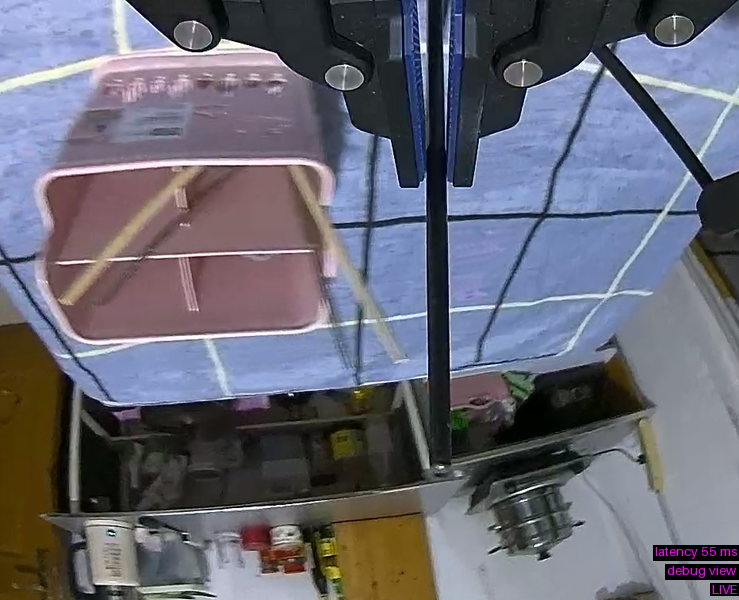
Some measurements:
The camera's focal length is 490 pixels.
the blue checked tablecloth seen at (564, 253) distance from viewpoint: 0.49 meters
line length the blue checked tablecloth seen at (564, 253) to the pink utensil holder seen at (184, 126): 0.41 meters
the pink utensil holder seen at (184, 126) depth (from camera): 0.22 meters
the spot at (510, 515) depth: 1.32 meters
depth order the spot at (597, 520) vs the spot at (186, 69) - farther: the spot at (597, 520)
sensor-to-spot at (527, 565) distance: 1.49 meters
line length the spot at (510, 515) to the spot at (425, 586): 0.40 meters
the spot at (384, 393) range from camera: 1.67 meters
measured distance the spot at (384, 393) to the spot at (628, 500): 0.95 meters
